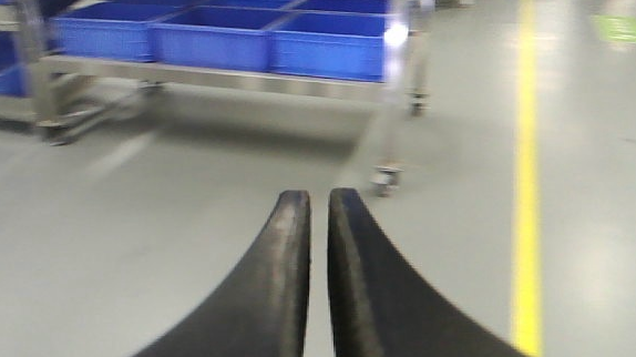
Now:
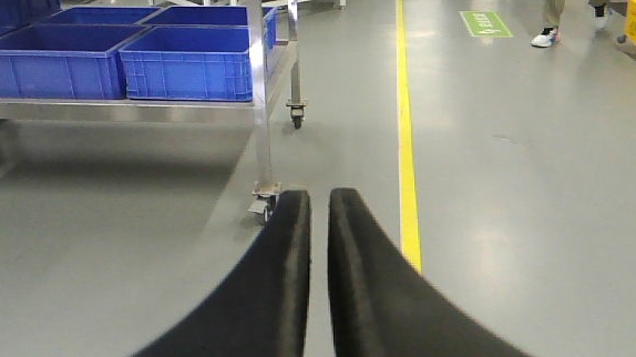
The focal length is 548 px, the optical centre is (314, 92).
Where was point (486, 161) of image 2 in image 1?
[613, 164]
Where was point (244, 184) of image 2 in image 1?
[366, 159]
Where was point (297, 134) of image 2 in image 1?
[416, 121]
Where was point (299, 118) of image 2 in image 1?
[419, 106]
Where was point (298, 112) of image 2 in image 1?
[418, 100]
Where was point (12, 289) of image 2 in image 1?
[176, 222]
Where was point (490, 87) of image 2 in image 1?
[622, 93]
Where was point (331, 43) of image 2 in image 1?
[454, 40]
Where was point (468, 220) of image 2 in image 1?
[589, 215]
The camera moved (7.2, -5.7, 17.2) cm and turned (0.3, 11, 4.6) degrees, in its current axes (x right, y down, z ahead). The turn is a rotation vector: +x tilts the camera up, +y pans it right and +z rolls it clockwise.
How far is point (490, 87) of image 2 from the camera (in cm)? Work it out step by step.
Same point in image 1: (622, 93)
Lens distortion: small
With the camera's turn undone = (622, 93) rotated by (-0.3, -11, -4.6) degrees = (495, 77)
Shift in y = 77 - 87 = -10 px
Pixels from centre = 77 - 92 = -15 px
Depth = (focal length * move down - pixels from centre * move ahead) / shift = (548 * (-5.7) - (-15) * 17.2) / (-10) = (-3123.6 - (-258)) / (-10) = -2865.6 / (-10) = 286.6 cm
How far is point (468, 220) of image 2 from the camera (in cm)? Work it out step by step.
Same point in image 1: (589, 215)
Lens distortion: small
With the camera's turn undone = (589, 215) rotated by (-0.3, -11, -4.6) degrees = (476, 192)
Shift in y = 192 - 220 = -28 px
Pixels from centre = 192 - 92 = 100 px
Depth = (focal length * move down - pixels from centre * move ahead) / shift = (548 * (-5.7) - 100 * 17.2) / (-28) = (-3123.6 - 1720) / (-28) = -4843.6 / (-28) = 173.0 cm
